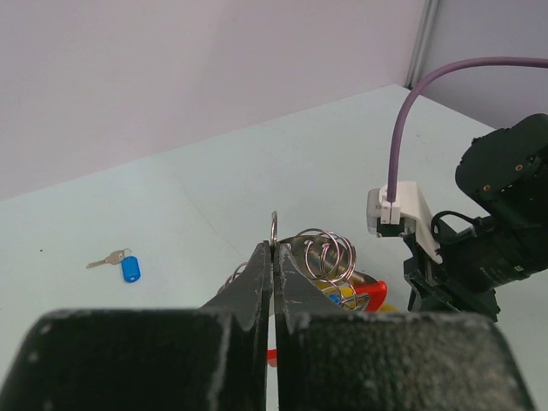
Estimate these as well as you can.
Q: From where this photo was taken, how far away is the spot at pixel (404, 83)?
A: Approximately 97.9 cm.
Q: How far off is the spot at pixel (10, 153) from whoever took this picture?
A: Estimated at 56.1 cm.
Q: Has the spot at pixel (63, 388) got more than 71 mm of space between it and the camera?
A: no
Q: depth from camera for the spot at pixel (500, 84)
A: Roughly 80.0 cm.
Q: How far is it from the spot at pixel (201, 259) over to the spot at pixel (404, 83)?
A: Looks like 81.0 cm.
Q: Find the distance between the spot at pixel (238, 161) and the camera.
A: The spot at pixel (238, 161) sits about 67.7 cm away.
